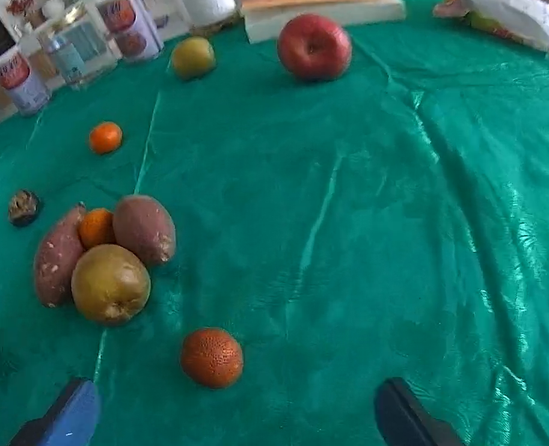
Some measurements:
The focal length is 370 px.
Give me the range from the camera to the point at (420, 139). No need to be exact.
Its depth is about 26 centimetres.

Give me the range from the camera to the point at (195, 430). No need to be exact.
Its depth is about 16 centimetres.

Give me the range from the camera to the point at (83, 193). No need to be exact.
Its depth is about 32 centimetres.

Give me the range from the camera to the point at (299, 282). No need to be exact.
Its depth is about 21 centimetres.

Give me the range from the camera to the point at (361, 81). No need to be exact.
Its depth is about 33 centimetres.

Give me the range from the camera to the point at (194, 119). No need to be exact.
Its depth is about 35 centimetres.

